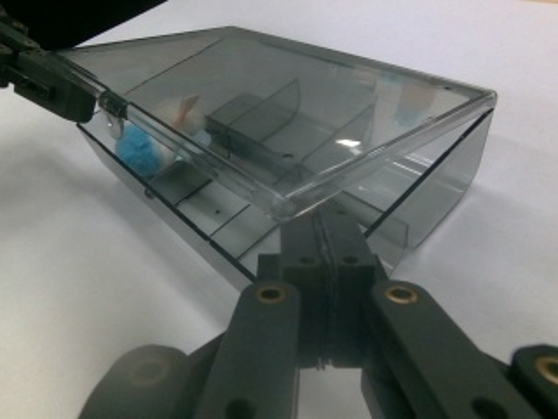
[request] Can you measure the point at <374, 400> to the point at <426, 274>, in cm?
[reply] About 10 cm, straight-line.
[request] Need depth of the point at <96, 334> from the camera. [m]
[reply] Maybe 0.17 m.
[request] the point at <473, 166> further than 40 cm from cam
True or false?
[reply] false
